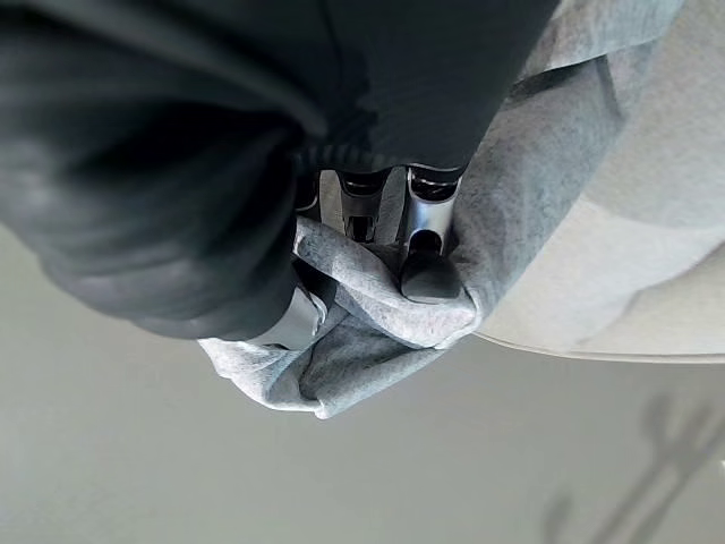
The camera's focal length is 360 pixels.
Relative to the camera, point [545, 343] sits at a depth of 35.7 cm.
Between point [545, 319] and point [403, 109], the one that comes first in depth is point [403, 109].
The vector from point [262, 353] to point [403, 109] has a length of 8.1 cm.
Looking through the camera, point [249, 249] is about 6.8 cm away.
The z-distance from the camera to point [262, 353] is 11.5 cm.
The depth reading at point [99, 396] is 48.8 cm.
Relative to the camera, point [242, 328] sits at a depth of 8.5 cm.
